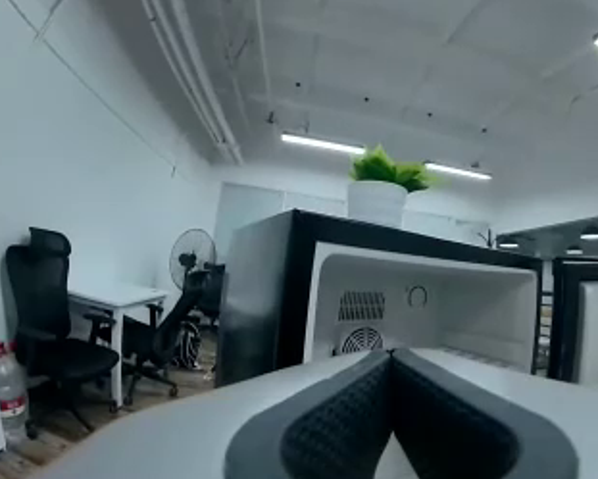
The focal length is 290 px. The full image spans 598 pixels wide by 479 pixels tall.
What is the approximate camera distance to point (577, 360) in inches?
11.03

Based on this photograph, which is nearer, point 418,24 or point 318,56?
point 418,24

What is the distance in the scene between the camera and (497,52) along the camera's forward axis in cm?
215.7

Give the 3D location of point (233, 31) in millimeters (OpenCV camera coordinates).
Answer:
(-844, -2234, 2840)

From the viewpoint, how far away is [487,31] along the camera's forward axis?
6.482 feet

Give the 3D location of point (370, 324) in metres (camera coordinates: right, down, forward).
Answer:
(0.115, 0.146, 0.478)

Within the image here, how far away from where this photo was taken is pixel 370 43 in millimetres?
2653

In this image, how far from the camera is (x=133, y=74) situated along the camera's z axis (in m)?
2.338

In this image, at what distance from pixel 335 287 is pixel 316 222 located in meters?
0.254

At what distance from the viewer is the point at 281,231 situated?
23.3cm

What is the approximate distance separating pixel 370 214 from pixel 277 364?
0.304m

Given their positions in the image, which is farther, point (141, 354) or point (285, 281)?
point (141, 354)

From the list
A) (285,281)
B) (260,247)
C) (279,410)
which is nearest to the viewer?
(279,410)

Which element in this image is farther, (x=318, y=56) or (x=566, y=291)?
(x=318, y=56)

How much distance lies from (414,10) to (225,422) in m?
3.138

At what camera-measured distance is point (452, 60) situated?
8.166ft

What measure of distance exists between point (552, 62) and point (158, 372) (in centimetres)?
484.3

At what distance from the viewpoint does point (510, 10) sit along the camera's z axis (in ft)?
5.429

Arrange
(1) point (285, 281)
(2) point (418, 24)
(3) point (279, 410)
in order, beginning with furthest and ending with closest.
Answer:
(2) point (418, 24)
(1) point (285, 281)
(3) point (279, 410)

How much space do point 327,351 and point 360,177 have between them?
0.284 meters

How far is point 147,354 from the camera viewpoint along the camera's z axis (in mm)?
2226

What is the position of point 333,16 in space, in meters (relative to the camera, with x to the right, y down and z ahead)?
(0.221, -2.223, 2.439)

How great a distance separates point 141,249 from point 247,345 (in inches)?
123.23
